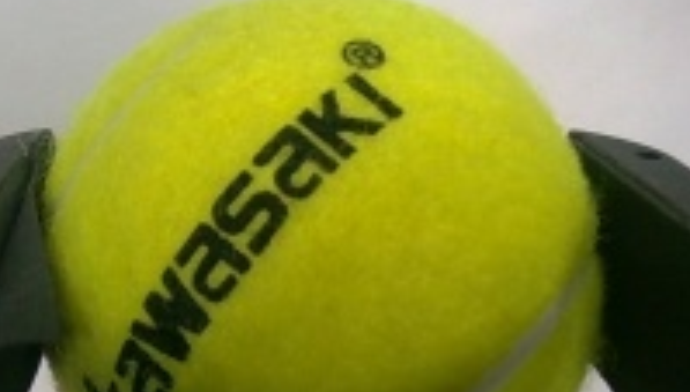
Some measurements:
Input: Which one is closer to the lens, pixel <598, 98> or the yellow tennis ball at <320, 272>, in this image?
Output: yellow tennis ball at <320, 272>
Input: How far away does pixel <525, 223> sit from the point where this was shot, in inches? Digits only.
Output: 3.1
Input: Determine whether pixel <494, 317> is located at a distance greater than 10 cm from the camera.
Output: No.
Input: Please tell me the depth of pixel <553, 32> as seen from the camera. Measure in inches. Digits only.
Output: 8.2
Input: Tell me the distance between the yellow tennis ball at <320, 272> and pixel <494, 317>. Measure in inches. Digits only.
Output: 0.7
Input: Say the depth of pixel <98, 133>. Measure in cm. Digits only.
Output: 8.6
